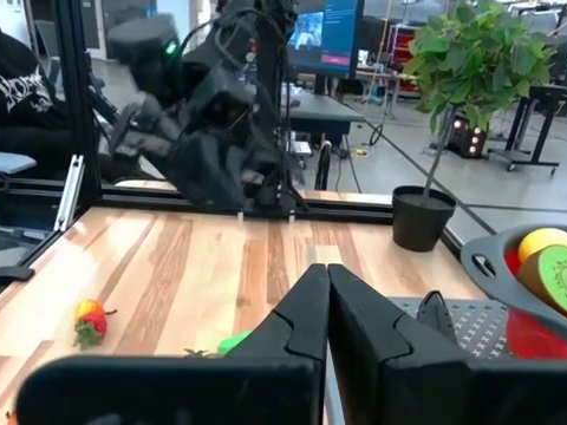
Prompt: What's the distance to point column 386, row 63 from the camera position?
Response: roughly 504.9 centimetres

Prompt: Compute the norm of the vector from point column 135, row 178 to point column 386, row 63.
Response: roughly 484.8 centimetres

Prompt: How far off is point column 477, row 181 from whoever took this picture?
Response: roughly 394.1 centimetres

Prompt: I'd like to know the distance between point column 484, row 174 and point column 477, row 181.
Response: roughly 38.7 centimetres

Prompt: what is distance of point column 38, row 299 to the camera
Response: roughly 51.9 centimetres

